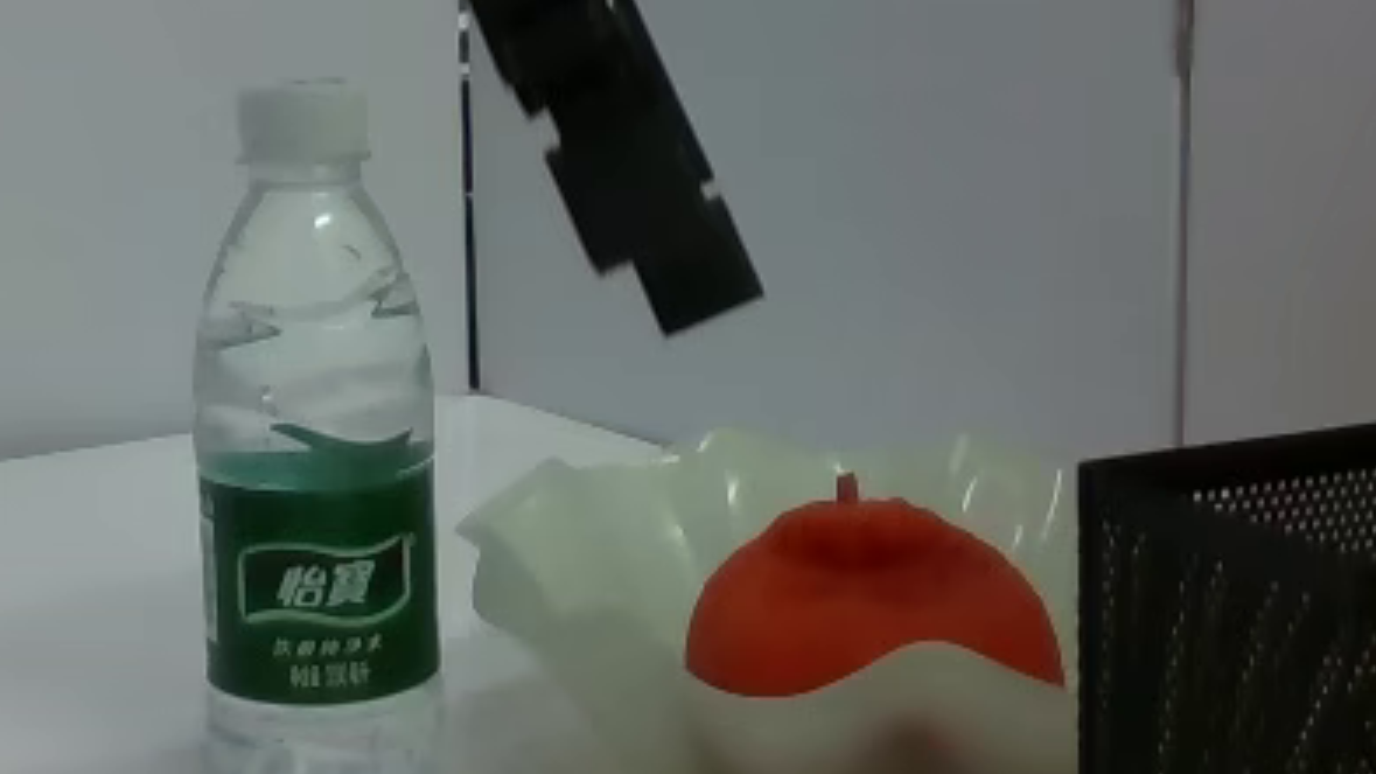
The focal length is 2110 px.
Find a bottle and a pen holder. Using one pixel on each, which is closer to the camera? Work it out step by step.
Bottle: pixel (316, 401), depth ≈ 51.0 cm
Pen holder: pixel (1283, 586), depth ≈ 34.8 cm
Compare the depths: 34.8 < 51.0
Closer: pen holder
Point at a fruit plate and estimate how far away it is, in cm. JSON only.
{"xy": [933, 744], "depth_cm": 46.1}
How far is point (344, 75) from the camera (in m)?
0.993
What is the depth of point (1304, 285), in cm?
63.2
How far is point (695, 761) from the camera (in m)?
0.499
